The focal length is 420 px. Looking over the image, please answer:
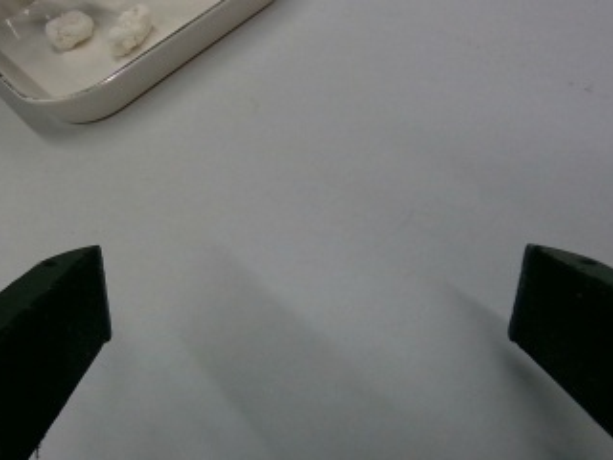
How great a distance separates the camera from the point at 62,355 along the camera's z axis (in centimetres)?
6.8

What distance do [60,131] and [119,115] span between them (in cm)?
2.7

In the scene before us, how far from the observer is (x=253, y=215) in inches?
5.32

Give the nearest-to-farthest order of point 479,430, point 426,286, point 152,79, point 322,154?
point 479,430 < point 426,286 < point 322,154 < point 152,79

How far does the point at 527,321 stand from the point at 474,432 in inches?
1.15

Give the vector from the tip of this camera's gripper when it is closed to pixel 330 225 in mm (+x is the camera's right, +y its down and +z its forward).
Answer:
(9, -8, 17)

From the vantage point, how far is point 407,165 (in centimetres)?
14.0

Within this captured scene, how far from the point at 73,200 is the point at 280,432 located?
0.366 ft

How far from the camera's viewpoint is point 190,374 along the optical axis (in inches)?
4.25

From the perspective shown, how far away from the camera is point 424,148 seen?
14.3 cm

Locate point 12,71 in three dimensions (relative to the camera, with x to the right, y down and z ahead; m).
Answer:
(-0.151, -0.081, 0.200)

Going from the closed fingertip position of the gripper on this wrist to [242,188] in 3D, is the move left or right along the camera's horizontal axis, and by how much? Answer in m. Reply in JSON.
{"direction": "left", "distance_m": 0.021}

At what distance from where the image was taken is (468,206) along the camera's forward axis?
129 millimetres

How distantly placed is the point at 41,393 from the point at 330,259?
0.263ft

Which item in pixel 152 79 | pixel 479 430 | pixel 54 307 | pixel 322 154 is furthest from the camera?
pixel 152 79

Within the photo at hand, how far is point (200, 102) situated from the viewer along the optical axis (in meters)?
0.171

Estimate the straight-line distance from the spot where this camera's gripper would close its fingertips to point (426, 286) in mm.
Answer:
35

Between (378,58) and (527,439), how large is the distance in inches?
5.53

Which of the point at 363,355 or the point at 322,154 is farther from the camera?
the point at 322,154

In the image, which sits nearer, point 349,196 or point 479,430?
point 479,430

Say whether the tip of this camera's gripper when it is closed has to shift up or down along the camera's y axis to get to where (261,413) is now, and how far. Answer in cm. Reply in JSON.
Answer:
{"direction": "down", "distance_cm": 3.8}

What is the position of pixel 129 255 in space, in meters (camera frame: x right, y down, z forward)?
(-0.058, 0.008, 0.131)

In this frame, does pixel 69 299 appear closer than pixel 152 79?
Yes

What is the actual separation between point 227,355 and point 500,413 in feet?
0.218

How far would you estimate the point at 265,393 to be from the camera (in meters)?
0.104

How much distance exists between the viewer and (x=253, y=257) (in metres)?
0.126

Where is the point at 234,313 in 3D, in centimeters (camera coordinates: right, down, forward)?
(-2.0, 2.4, 11.7)
